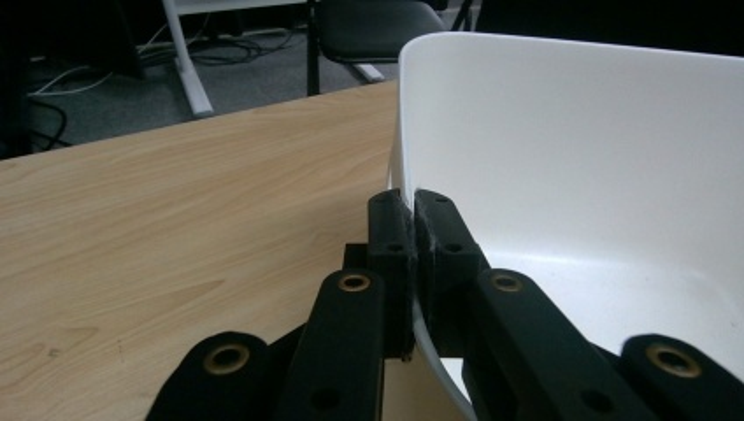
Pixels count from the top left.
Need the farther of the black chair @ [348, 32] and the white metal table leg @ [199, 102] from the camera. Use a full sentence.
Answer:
Of the black chair @ [348, 32] and the white metal table leg @ [199, 102], the camera is farther from the white metal table leg.
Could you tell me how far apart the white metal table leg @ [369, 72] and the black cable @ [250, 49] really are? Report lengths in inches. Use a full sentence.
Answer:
The direct distance between the white metal table leg @ [369, 72] and the black cable @ [250, 49] works out to 24.6 inches.
